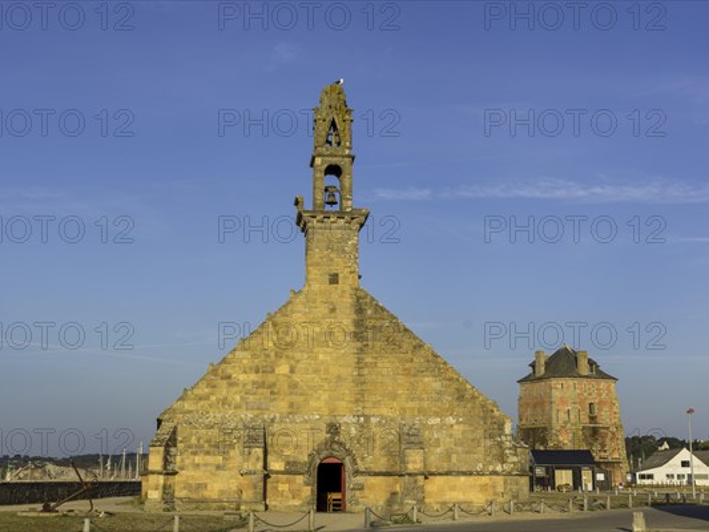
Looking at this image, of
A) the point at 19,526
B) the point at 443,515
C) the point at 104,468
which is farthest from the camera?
the point at 104,468

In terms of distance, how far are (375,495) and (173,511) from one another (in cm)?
766

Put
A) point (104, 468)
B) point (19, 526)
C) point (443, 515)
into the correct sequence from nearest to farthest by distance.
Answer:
point (19, 526), point (443, 515), point (104, 468)

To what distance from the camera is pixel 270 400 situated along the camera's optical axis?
31.4 metres

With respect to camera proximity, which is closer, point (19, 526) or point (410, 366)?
point (19, 526)

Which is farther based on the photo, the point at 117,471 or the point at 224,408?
the point at 117,471

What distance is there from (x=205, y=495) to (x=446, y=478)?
367 inches

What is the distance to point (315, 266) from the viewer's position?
110 feet

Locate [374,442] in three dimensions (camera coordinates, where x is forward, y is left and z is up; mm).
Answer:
(31396, -785, -6953)

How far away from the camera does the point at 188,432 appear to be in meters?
30.7

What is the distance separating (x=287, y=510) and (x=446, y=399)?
7555 millimetres

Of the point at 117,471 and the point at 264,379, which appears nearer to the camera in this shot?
the point at 264,379

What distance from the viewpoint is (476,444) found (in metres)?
31.7

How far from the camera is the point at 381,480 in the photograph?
31085 mm

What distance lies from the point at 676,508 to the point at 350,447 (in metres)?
16.1

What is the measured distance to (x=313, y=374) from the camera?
31941mm

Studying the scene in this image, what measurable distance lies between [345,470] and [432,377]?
200 inches

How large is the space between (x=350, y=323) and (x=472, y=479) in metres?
7.85

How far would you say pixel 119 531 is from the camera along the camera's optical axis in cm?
2287

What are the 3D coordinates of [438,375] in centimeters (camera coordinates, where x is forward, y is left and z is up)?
(3228, -339, -445)

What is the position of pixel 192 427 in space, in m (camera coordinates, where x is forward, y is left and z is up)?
(30.75, 6.28, -6.26)

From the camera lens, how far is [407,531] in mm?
24480

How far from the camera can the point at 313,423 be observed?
1235 inches
